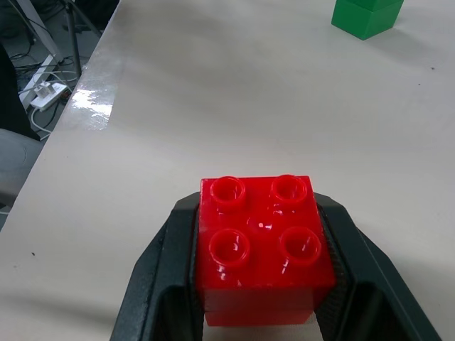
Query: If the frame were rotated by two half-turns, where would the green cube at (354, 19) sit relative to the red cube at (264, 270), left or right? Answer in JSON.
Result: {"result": "right"}
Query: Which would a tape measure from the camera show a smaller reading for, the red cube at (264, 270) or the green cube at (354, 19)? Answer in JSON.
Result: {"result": "the red cube"}
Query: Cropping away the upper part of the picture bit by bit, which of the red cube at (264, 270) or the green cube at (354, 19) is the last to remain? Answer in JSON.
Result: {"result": "the red cube"}
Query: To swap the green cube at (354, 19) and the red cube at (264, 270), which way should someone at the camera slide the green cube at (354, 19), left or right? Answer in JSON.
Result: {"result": "left"}
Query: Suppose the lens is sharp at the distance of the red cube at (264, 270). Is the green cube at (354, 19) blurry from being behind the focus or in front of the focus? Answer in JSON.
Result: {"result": "behind the focus"}
